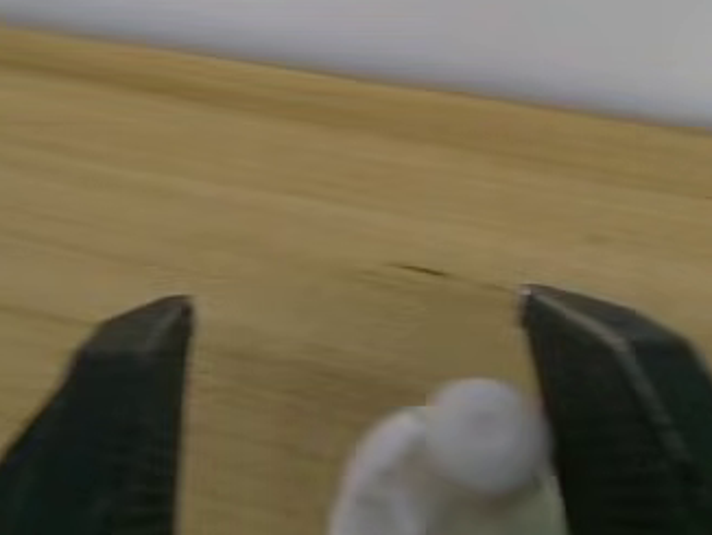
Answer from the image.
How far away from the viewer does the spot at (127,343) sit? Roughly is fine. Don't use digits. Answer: eight centimetres
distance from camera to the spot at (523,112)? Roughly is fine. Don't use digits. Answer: seventeen centimetres
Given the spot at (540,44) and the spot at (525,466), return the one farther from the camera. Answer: the spot at (540,44)
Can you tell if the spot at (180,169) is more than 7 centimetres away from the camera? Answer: yes
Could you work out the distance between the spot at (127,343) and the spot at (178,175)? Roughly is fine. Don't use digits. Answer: eight centimetres
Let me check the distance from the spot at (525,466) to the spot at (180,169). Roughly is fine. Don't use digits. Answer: nine centimetres
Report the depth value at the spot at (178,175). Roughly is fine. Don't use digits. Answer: fifteen centimetres
